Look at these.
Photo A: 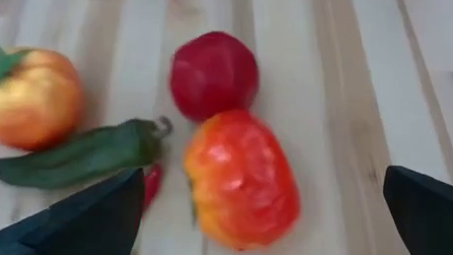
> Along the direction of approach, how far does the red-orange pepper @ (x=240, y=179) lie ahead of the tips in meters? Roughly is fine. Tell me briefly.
0.05 m.
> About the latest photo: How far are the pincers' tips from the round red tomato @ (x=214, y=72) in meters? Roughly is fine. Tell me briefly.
Something like 0.12 m.
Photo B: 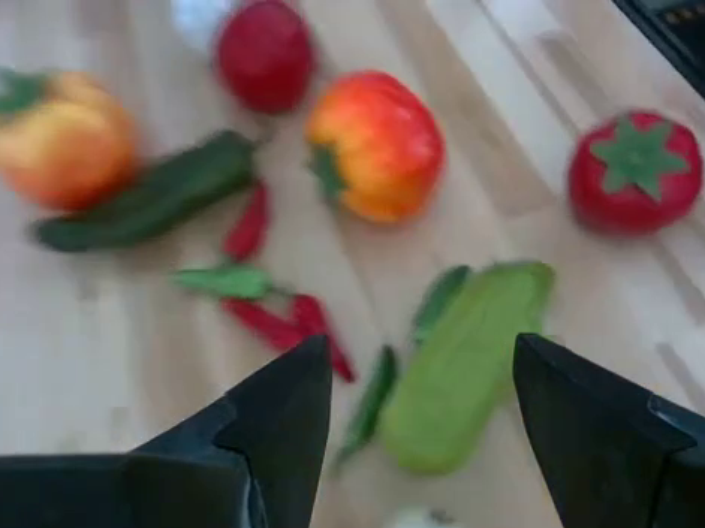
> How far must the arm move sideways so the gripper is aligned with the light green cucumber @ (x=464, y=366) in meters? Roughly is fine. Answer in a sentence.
My estimate is 0.03 m to the right.
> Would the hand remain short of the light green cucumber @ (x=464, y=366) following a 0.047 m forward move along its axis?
Yes.
